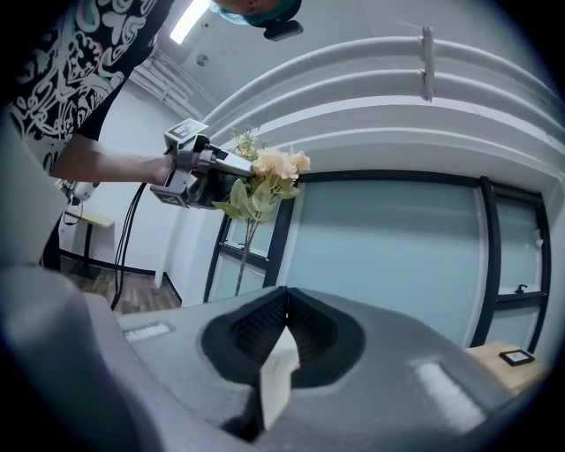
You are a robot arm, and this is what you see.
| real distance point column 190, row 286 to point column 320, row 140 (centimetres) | 205.6 |
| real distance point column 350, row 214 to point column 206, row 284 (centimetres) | 186.4 |
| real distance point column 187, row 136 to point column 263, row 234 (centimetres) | 123.7 |
